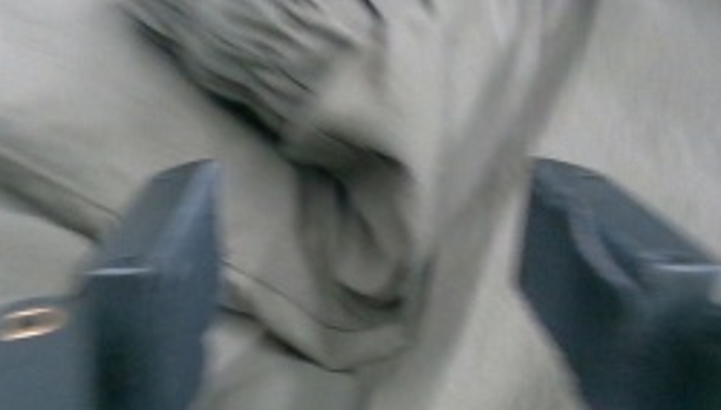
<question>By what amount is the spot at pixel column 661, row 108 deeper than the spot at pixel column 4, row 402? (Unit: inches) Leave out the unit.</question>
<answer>6.7</answer>
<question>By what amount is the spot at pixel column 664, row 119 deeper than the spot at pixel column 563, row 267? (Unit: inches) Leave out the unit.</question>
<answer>5.3</answer>
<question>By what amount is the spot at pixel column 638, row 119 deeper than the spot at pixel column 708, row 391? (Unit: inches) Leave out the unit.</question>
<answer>5.9</answer>
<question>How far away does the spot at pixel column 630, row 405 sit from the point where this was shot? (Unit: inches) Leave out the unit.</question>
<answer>3.0</answer>
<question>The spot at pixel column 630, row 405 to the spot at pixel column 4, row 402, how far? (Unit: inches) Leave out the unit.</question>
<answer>2.7</answer>
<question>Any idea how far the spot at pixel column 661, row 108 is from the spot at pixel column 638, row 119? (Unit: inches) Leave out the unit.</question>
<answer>0.5</answer>
